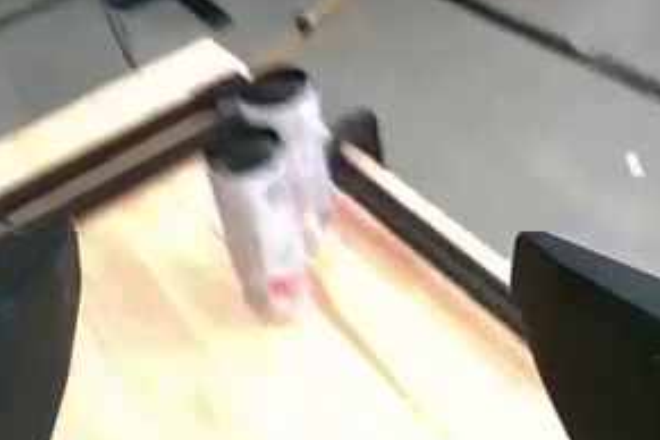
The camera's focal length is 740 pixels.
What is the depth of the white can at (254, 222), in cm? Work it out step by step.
Real span ≈ 5.4 cm
Endpoints: (222, 229), (298, 214)
Span in the image = √((298 − 222)² + (229 − 214)²) = 77 px
Depth = focal length × real span / span in the image = 740 × 5.4 / 77 = 51.9 cm
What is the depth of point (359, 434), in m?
0.49
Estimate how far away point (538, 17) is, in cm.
229.1
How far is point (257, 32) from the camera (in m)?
2.51
